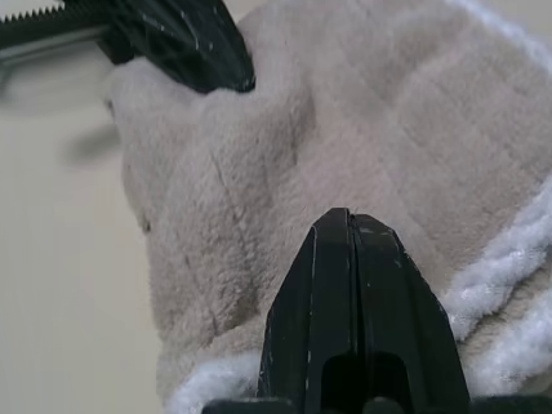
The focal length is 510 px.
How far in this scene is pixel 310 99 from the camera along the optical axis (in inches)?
6.41

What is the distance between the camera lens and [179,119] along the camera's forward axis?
155mm

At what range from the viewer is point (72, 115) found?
23.2cm

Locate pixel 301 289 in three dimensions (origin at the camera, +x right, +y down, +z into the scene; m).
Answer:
(0.005, 0.015, 0.090)

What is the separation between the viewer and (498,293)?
0.337 feet

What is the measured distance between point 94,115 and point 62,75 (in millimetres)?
48

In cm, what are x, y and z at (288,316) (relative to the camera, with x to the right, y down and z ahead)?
(0.2, 1.8, 8.5)

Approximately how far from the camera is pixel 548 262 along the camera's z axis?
10.6cm

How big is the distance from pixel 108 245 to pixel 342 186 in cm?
8.4

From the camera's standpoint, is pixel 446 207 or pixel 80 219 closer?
pixel 446 207

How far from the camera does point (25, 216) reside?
18.8 centimetres

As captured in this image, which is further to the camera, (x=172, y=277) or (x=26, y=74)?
(x=26, y=74)

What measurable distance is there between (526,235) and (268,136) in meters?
0.073

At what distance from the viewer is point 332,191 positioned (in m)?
0.137

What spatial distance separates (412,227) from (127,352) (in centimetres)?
8.6

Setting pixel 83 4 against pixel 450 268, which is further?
pixel 83 4

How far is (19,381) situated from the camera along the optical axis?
14.2 centimetres

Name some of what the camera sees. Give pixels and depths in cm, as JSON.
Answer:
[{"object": "towel", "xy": [444, 120], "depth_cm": 13.9}]
